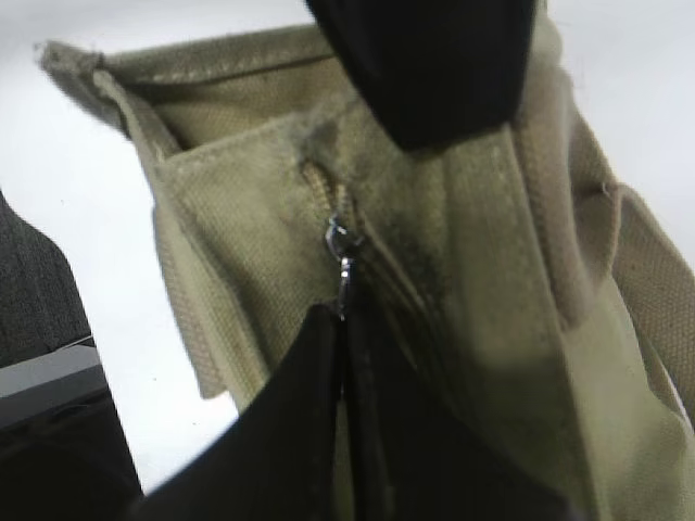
which is deeper the point at (325, 422) or the point at (341, 325) Answer: the point at (341, 325)
Is the point at (139, 348) nearer to the camera than the point at (297, 447), or the other way round? Answer: the point at (297, 447)
Quick check: how far is the point at (325, 422) from the point at (139, 348)? A rough figure will do. Say it as you would aloud. Answer: twenty-three centimetres
